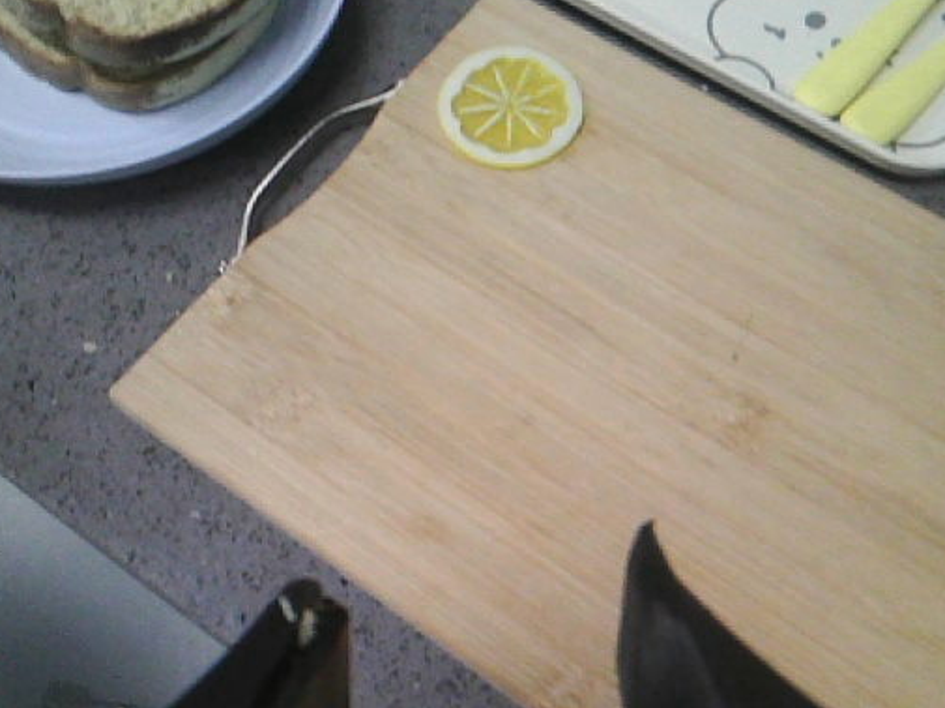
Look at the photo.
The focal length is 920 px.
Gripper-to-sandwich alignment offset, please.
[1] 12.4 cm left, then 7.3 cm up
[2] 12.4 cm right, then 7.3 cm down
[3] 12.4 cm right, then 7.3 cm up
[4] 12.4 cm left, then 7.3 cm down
1
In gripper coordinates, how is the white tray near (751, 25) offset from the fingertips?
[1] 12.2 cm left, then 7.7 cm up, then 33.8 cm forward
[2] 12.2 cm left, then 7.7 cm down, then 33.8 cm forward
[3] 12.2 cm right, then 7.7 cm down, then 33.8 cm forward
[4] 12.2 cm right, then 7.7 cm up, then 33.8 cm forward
4
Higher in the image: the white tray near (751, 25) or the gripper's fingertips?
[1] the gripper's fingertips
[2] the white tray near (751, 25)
2
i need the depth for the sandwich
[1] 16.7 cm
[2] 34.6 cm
2
